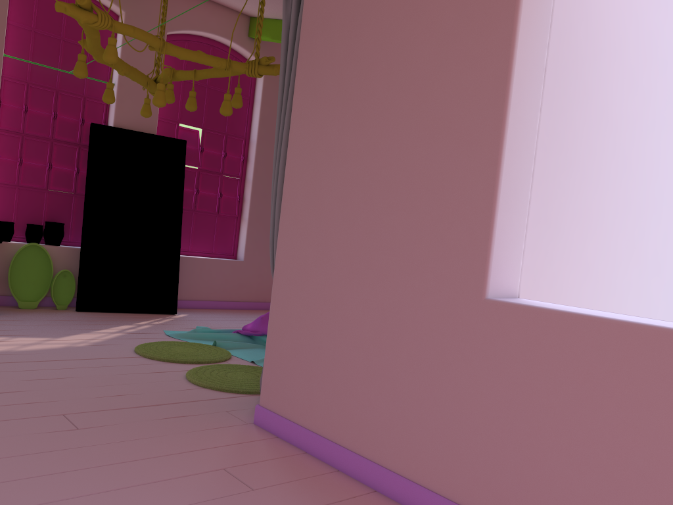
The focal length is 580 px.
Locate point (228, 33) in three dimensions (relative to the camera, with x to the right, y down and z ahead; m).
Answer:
(-1.48, -3.08, 7.96)

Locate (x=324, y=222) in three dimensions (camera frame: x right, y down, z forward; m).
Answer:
(-0.06, -0.19, 3.01)

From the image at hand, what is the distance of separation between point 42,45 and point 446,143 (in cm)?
603

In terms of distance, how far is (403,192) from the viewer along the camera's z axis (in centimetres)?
262

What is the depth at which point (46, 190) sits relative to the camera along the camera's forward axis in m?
6.84

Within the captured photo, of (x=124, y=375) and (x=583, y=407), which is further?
(x=124, y=375)

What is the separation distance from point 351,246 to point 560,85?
3.95 ft

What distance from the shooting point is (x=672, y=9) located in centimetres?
337

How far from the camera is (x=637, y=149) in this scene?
3.22m

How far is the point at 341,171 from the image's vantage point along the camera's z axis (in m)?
2.94

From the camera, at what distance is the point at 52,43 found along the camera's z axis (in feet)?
22.1

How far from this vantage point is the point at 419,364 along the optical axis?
2478 millimetres

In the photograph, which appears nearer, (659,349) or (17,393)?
(659,349)

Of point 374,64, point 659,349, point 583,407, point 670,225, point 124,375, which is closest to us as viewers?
point 659,349

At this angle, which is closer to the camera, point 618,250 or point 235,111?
point 618,250

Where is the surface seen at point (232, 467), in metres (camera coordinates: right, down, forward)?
(-0.48, 0.95, 2.67)

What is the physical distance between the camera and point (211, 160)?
822cm

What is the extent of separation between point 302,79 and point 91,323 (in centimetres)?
396

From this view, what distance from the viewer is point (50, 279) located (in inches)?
258

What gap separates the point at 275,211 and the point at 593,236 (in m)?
1.75

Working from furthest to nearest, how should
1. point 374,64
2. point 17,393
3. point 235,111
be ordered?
point 235,111 > point 17,393 > point 374,64

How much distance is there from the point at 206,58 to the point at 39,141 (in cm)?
330

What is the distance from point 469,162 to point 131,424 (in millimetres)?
2189
